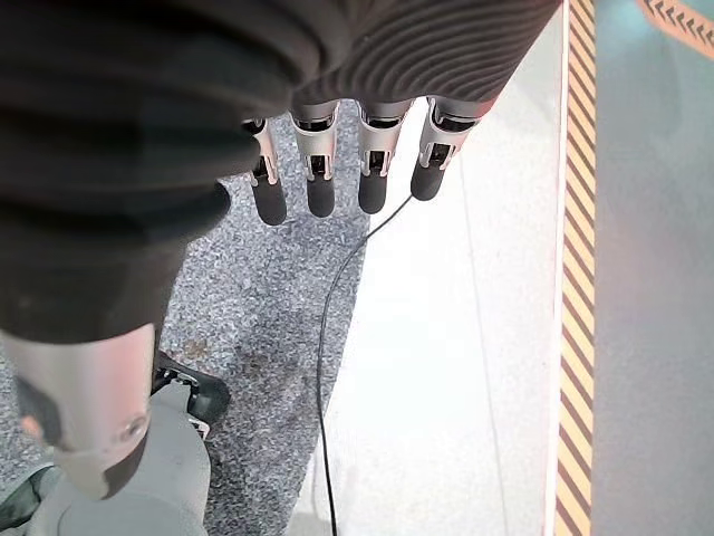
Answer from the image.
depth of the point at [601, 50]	0.954 m
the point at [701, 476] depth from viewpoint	0.771 m
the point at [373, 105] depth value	0.128 m
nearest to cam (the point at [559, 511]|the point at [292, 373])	the point at [292, 373]
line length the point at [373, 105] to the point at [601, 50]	1.219 m
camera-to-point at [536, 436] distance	0.680 m
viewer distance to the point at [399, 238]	0.667 m
